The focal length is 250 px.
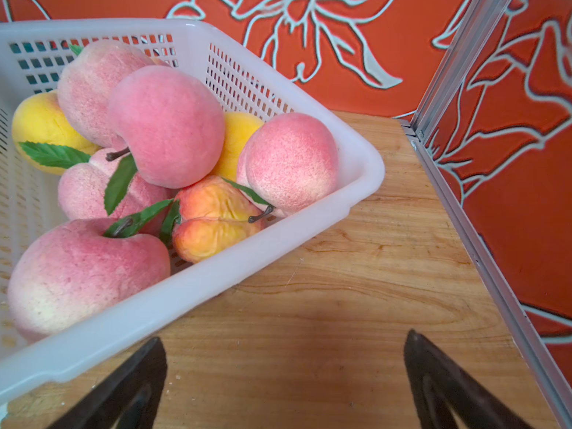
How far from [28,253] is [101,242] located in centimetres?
3.5

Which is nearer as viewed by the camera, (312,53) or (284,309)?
(284,309)

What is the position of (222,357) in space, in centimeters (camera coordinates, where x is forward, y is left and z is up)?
(18.4, 4.6, -9.8)

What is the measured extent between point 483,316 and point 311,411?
18.2cm

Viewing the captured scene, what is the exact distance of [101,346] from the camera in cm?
9.1

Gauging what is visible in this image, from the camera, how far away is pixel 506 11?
1.090ft

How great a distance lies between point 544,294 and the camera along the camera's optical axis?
266 mm

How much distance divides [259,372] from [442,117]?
49.3cm

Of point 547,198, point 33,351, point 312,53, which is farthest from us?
point 312,53

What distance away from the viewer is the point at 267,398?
0.565 ft

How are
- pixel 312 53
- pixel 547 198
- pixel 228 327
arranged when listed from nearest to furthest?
pixel 228 327
pixel 547 198
pixel 312 53

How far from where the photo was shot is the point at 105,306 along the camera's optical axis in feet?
0.41

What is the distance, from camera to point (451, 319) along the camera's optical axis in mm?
226

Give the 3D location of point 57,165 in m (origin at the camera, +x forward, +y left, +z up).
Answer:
(0.194, 0.179, 0.036)

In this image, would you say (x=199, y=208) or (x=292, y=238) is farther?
(x=199, y=208)

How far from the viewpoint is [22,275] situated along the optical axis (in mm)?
122

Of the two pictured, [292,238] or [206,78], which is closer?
[292,238]

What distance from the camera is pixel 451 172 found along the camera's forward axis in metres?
0.42

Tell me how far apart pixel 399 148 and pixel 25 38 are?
483 millimetres

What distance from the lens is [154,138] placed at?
146mm

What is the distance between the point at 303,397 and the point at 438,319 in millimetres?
138

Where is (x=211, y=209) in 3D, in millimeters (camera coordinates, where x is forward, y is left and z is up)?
(176, 52, 3)

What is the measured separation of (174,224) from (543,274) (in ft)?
1.23
